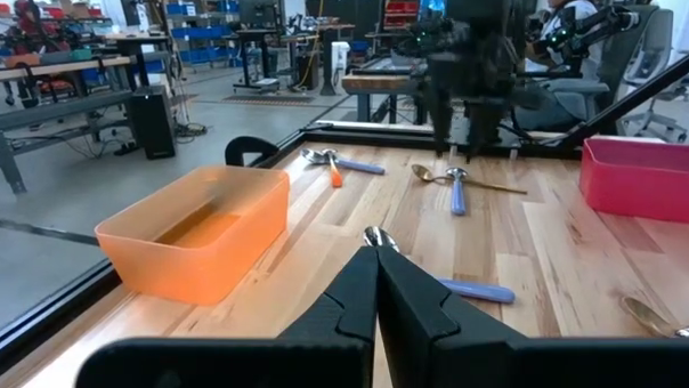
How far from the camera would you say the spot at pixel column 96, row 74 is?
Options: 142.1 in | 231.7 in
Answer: 142.1 in
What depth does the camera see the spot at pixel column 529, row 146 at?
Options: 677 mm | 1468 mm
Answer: 677 mm
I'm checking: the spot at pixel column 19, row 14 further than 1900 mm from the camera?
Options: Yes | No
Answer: Yes
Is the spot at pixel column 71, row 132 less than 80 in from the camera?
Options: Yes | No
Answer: No
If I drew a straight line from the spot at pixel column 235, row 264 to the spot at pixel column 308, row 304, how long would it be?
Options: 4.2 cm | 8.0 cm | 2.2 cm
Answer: 8.0 cm
